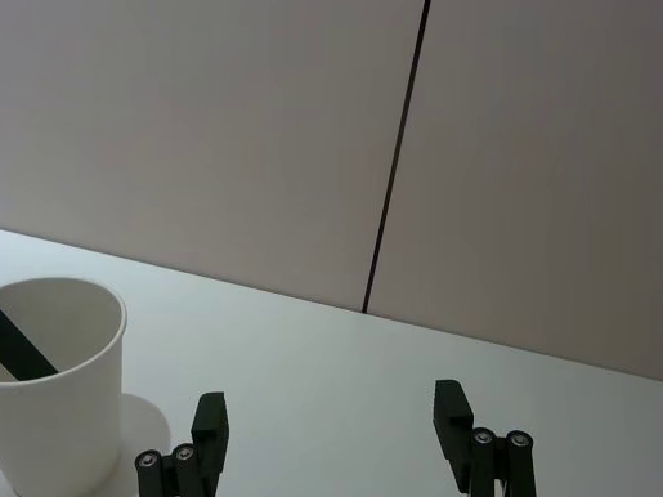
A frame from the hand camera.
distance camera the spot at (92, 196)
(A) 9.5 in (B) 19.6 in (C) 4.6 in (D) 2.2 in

B

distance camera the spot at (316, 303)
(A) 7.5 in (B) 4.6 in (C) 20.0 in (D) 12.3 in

C

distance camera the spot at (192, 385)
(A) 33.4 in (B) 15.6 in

B

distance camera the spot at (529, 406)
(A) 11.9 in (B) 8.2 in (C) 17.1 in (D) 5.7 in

C

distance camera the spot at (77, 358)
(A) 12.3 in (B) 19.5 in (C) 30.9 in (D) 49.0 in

A

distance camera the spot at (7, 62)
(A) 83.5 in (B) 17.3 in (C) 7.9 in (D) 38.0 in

B

